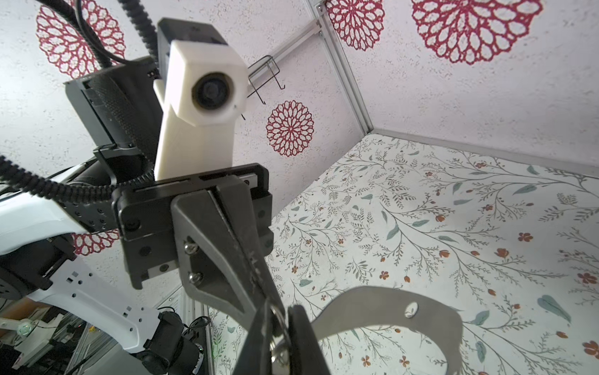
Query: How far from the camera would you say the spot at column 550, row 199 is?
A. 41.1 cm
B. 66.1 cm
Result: A
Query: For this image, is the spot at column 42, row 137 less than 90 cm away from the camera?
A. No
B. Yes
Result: B
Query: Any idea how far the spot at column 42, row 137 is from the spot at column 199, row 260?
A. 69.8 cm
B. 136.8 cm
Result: A
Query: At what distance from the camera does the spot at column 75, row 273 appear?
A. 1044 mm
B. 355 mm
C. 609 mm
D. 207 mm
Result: B
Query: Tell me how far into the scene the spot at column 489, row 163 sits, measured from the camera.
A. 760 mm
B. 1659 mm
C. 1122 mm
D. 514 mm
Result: D
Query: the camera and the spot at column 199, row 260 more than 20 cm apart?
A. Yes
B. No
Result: B
